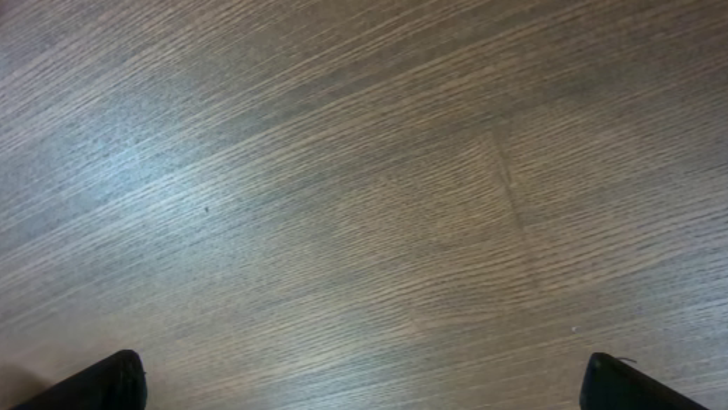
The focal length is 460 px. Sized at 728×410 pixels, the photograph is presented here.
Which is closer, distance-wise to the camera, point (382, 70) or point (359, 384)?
point (382, 70)

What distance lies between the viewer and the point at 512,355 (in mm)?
271

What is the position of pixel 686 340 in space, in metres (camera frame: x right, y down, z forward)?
(0.181, 0.076, 0.253)

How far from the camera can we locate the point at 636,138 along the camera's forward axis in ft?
0.75

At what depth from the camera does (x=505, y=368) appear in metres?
0.27

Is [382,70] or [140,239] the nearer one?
[382,70]

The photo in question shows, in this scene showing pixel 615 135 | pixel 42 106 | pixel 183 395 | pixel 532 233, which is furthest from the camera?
pixel 183 395

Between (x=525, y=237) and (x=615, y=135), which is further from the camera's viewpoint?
(x=525, y=237)

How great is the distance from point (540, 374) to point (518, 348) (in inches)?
0.86

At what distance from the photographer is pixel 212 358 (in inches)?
11.99

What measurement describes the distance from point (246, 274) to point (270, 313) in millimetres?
30

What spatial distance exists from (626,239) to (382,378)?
16.5cm

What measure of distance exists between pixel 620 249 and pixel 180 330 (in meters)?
0.27

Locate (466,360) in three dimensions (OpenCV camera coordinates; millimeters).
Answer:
(63, 95, 277)

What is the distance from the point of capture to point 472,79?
9.14 inches

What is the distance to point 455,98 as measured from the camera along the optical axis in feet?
0.78

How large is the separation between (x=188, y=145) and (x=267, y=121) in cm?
5.1

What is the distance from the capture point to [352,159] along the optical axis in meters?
0.25

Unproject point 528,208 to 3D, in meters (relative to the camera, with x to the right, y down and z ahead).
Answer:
(0.089, 0.002, 0.246)

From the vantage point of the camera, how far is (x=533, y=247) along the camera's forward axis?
0.825ft

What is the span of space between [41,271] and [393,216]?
0.801 ft

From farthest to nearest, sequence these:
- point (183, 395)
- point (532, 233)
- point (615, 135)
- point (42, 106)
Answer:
1. point (183, 395)
2. point (42, 106)
3. point (532, 233)
4. point (615, 135)

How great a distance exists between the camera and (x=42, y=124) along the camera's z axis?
275 mm
